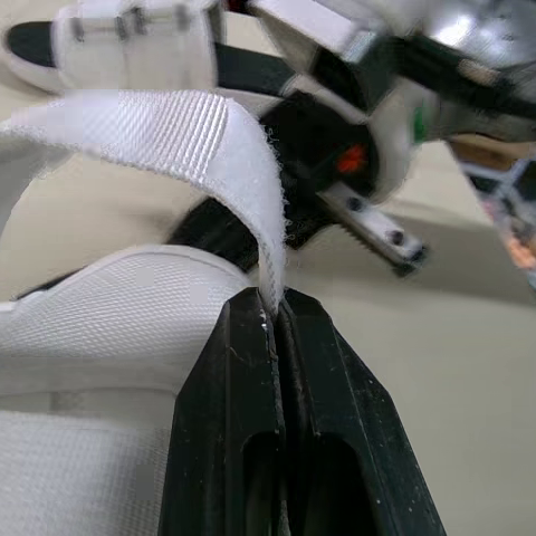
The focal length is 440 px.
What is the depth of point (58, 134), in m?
0.073
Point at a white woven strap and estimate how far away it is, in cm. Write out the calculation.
Pixel: (109, 44)
Endpoints: (53, 45), (212, 45)
Span in pixels = 212 - 53 = 159 px
Real span ~ 10.4 cm
Distance from the camera = focal length * real span / span in pixels = 440 * 10.4 / 159 = 28.8 cm
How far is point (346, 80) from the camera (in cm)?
13.0
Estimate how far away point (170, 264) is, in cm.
12.4
